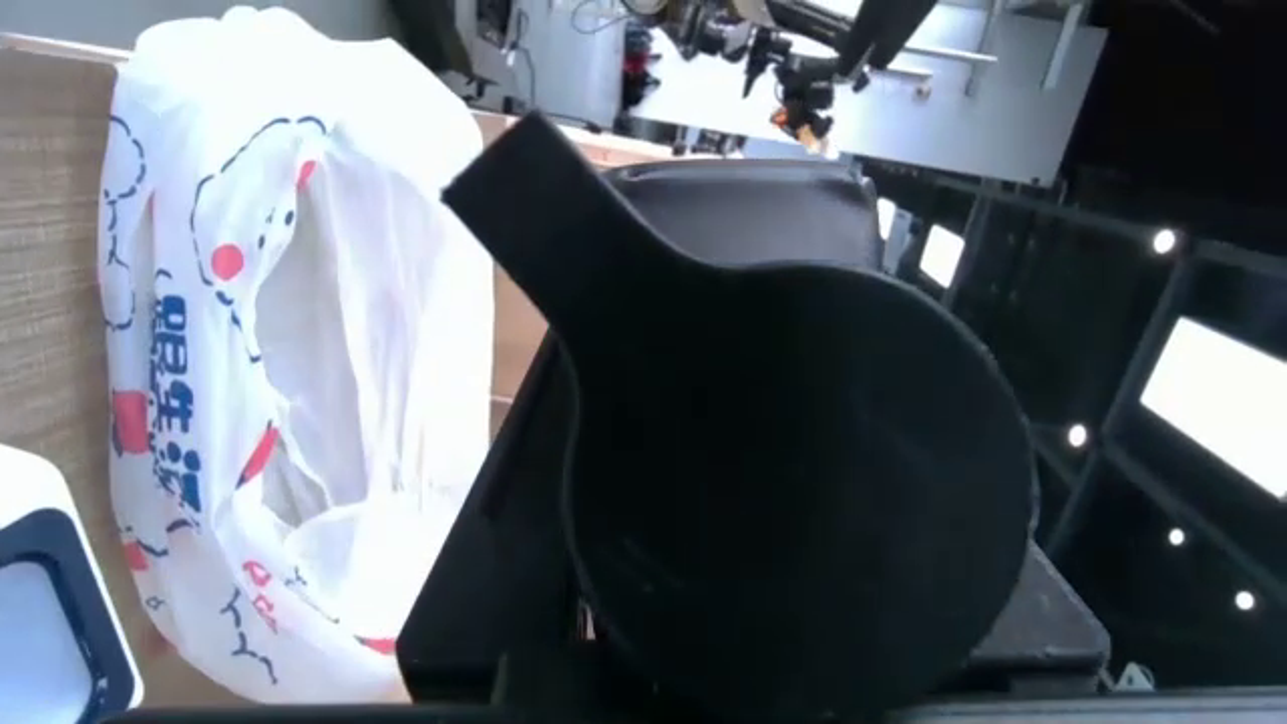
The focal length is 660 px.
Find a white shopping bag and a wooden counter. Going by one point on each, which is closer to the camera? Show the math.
White shopping bag: at (302, 344), depth: about 39.5 cm
Wooden counter: at (49, 182), depth: about 22.3 cm
Depths: 22.3 < 39.5
Closer to the camera: wooden counter
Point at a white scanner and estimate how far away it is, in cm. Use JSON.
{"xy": [49, 602], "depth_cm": 19.3}
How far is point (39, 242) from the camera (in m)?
0.224
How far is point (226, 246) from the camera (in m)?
0.250
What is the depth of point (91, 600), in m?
0.207
